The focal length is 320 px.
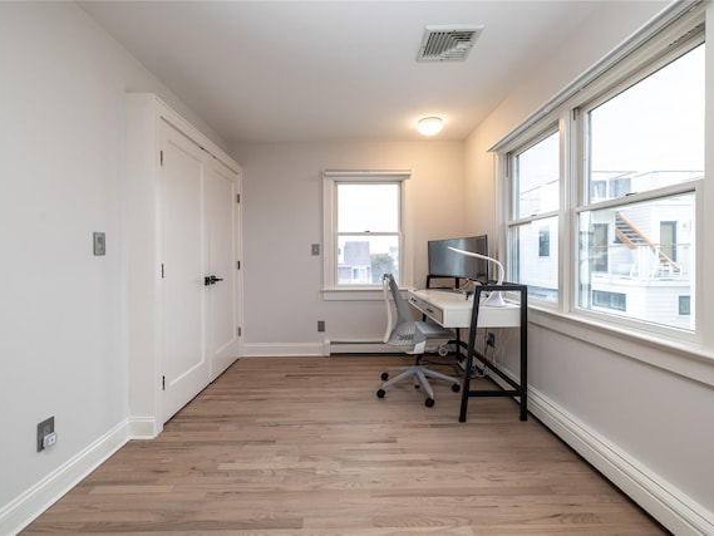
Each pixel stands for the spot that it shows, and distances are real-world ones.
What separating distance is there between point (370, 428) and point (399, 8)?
2.42 meters

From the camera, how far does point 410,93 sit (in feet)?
8.49

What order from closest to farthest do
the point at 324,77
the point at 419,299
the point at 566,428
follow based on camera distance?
1. the point at 566,428
2. the point at 324,77
3. the point at 419,299

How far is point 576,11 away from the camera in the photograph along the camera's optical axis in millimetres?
1750

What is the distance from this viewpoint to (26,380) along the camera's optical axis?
1325mm

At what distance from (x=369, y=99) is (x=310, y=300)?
2135 mm

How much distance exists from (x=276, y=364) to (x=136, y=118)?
2.46m

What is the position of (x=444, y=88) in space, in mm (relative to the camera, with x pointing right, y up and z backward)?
(678, 1397, -2535)

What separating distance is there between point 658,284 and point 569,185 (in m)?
0.79

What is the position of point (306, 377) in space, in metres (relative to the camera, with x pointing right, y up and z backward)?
(-0.48, -1.02, -3.00)

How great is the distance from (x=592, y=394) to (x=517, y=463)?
551mm

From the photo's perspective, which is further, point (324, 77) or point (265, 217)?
point (265, 217)

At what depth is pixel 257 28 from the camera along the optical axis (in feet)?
5.92

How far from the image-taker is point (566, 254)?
2.05 metres

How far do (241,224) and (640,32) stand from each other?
11.1ft

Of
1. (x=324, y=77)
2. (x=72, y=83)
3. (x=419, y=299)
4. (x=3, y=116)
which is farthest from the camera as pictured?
(x=419, y=299)

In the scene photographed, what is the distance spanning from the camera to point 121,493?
1.49m

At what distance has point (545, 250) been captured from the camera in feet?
7.92

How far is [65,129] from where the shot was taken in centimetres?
153

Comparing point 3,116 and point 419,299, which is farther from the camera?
point 419,299

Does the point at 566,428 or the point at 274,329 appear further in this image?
the point at 274,329

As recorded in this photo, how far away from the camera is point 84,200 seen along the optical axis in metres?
1.63

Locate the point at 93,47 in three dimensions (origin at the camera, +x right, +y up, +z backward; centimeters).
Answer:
(-144, 120, -171)
